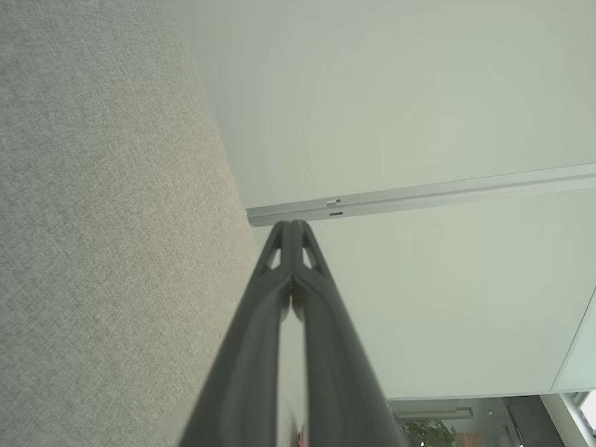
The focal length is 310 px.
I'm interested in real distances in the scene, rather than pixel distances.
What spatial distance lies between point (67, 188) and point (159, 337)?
0.123 m

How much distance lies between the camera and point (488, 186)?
738 millimetres

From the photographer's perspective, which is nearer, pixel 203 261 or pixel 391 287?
pixel 203 261

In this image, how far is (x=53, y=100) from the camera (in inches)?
5.85

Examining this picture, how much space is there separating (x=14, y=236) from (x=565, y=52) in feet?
2.798

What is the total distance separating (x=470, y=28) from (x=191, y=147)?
0.587 metres

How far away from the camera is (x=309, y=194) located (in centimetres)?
78.9

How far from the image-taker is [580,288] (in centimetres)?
90.9

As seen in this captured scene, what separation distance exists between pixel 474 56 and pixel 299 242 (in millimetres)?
690

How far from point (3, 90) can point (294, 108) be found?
59.2 centimetres

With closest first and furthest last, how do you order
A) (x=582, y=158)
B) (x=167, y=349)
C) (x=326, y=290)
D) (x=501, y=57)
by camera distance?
(x=326, y=290)
(x=167, y=349)
(x=501, y=57)
(x=582, y=158)

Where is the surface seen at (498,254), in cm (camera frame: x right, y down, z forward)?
(55.4, 8.6, 85.6)

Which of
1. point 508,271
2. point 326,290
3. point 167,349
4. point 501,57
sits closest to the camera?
point 326,290

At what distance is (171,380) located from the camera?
224 mm

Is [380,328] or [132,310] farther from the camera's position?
[380,328]

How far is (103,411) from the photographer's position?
165 millimetres

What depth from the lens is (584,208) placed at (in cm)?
76.1

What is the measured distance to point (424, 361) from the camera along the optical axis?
1.142m

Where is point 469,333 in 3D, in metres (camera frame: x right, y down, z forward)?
(0.574, 0.366, 1.038)

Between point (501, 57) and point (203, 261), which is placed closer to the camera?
point (203, 261)

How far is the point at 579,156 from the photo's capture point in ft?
2.244

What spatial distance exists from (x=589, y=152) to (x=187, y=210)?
2.860ft

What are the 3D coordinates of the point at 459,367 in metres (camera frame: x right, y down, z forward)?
(0.593, 0.530, 1.143)
